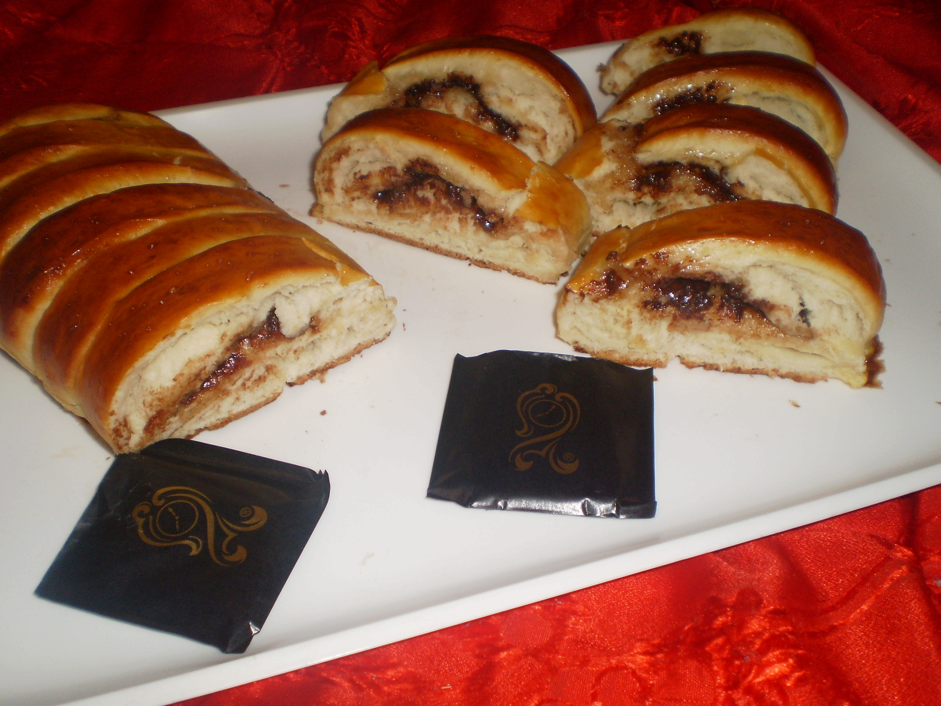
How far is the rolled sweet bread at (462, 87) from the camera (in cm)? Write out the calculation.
Edge pixels: (337, 96), (595, 122)
True size ≈ 9.2 cm
Size in the image = √((595 − 337)² + (122 − 96)²) = 259 px
Focal length ≈ 980 px
Depth = focal length × true size ÷ size in the image = 980 × 9.2 ÷ 259 = 34.8 cm
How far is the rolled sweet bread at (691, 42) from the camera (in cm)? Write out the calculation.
Edge pixels: (601, 72), (808, 39)
True size ≈ 8.1 cm
Size in the image = √((808 − 601)² + (72 − 39)²) = 210 px
Depth = focal length × true size ÷ size in the image = 980 × 8.1 ÷ 210 = 37.8 cm
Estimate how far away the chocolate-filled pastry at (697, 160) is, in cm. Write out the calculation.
Edge pixels: (566, 174), (825, 151)
True size ≈ 8.1 cm
Size in the image = √((825 − 566)² + (174 − 151)²) = 260 px
Depth = focal length × true size ÷ size in the image = 980 × 8.1 ÷ 260 = 30.5 cm
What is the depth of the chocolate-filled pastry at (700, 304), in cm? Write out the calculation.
Edge pixels: (563, 288), (883, 319)
True size ≈ 8.9 cm
Size in the image = √((883 − 563)² + (319 − 288)²) = 321 px
Depth = focal length × true size ÷ size in the image = 980 × 8.9 ÷ 321 = 27.2 cm
